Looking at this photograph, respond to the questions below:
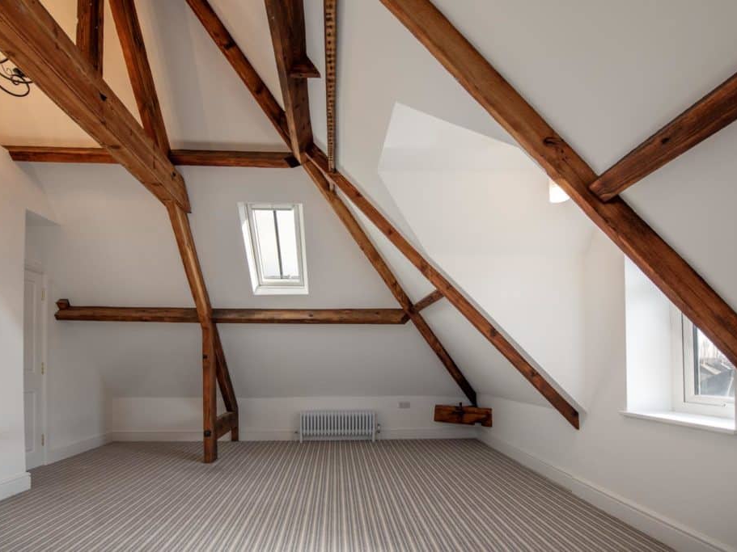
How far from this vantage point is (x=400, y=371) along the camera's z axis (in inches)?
242

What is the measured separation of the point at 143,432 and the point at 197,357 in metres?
1.35

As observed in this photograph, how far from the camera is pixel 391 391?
252 inches

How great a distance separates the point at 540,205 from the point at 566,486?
2.37 meters

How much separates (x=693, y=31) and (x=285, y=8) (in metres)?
1.76

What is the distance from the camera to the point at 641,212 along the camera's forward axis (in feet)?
5.55

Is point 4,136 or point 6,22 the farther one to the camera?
point 4,136

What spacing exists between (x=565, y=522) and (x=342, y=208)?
9.69 ft

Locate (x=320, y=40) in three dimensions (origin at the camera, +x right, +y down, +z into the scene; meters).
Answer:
(-0.24, -1.16, 2.39)

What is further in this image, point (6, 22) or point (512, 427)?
point (512, 427)

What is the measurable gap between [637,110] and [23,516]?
4.37m

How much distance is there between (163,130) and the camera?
13.2 feet

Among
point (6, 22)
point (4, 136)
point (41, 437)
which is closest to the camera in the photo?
point (6, 22)

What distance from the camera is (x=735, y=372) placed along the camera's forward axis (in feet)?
8.36

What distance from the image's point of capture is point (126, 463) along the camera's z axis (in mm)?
5008

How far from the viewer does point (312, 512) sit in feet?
11.5

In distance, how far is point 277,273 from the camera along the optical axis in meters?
5.66

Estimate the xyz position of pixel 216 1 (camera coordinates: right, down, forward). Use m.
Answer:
(-1.04, -1.88, 3.28)

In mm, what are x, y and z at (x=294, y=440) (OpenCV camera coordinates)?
(-954, 2118, 6236)

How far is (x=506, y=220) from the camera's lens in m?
3.27

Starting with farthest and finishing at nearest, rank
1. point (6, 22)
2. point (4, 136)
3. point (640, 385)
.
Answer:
1. point (4, 136)
2. point (640, 385)
3. point (6, 22)

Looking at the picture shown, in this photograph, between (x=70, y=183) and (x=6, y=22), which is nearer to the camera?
(x=6, y=22)

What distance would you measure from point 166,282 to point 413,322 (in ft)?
9.13
